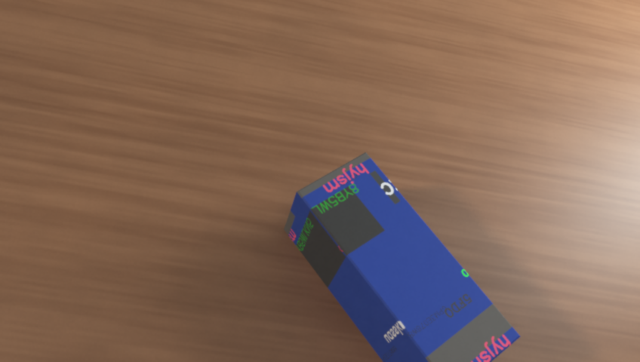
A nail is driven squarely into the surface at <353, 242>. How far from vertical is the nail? ~0 deg
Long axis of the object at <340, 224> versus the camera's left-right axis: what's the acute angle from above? ~53 deg
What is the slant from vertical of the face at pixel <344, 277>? ~0 deg
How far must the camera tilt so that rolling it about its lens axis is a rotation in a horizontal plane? ~32 deg
